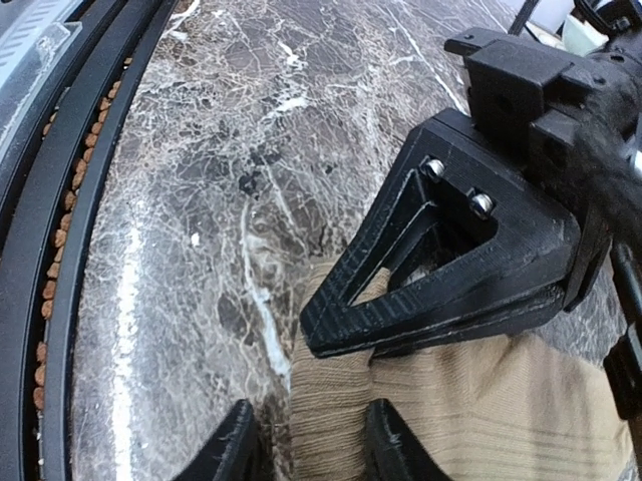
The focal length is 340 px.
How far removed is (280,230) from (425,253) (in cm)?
5.7

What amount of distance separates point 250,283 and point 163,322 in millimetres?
34

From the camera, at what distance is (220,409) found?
3.88 inches

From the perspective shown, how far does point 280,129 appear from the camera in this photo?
0.158 metres

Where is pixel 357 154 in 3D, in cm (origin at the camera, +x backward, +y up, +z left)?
(-16.3, 4.2, -2.2)

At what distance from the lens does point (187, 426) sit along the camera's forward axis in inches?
3.67

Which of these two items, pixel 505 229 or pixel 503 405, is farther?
pixel 503 405

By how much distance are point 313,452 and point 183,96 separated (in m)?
0.165

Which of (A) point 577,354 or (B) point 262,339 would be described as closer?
(B) point 262,339

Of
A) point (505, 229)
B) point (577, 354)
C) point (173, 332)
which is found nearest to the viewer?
point (505, 229)

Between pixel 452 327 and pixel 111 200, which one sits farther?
pixel 111 200

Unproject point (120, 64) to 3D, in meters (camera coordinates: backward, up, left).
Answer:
(-0.159, 0.102, 0.110)

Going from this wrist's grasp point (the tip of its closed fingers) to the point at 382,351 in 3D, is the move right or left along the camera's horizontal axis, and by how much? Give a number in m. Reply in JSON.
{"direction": "right", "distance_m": 0.022}

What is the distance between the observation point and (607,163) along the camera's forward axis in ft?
0.162

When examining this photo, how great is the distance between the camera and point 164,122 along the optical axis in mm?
144

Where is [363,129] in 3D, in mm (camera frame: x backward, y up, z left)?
(-173, 59, -27)

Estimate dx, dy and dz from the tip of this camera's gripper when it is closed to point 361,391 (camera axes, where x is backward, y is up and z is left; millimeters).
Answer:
(-7, 5, -15)

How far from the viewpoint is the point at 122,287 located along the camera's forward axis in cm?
10.8

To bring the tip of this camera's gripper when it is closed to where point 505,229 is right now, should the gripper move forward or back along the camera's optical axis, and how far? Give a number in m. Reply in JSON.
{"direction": "back", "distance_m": 0.019}

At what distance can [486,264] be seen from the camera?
0.074 metres

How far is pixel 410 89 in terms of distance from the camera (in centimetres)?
20.5

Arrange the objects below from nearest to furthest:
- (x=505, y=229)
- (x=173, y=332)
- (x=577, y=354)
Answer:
(x=505, y=229), (x=173, y=332), (x=577, y=354)

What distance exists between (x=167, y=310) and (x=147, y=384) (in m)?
0.026

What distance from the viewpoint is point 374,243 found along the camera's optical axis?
10.2 centimetres

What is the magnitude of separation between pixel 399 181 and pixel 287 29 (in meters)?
0.169

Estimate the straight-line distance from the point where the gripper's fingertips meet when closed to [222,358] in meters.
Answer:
0.035

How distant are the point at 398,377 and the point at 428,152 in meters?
0.075
